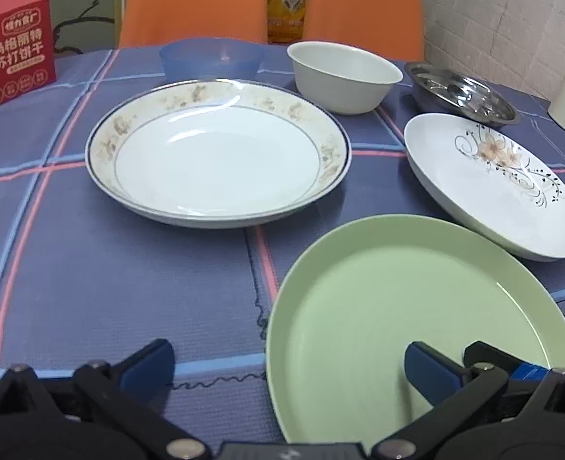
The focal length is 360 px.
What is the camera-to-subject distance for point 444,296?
0.190m

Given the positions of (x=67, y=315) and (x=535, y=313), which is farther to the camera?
(x=535, y=313)

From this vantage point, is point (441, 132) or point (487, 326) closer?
point (487, 326)

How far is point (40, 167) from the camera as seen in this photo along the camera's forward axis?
0.230m

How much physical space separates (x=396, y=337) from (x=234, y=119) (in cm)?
21.0

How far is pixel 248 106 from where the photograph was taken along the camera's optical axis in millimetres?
295

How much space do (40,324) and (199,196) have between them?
0.121 m

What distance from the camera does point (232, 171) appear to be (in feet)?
0.800

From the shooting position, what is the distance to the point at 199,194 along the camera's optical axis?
221 mm

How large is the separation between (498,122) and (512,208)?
10.6 centimetres

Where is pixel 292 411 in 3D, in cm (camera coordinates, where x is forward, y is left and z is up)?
(13.1, -0.4, -7.3)

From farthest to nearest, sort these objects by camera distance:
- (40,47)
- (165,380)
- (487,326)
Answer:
1. (40,47)
2. (487,326)
3. (165,380)

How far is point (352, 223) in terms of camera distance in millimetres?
195

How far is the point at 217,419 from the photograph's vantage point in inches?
5.14

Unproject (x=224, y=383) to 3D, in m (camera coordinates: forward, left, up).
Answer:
(0.143, 0.025, -0.065)

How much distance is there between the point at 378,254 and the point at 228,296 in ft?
0.294

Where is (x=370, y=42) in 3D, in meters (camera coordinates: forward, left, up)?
(0.892, -0.240, 0.529)

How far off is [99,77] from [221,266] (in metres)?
0.315

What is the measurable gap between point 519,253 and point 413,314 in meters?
0.091

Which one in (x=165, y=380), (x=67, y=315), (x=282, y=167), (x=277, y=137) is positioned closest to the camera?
(x=165, y=380)

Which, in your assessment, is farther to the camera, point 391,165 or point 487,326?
point 391,165

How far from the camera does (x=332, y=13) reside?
2.728 ft

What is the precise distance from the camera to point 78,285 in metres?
0.165
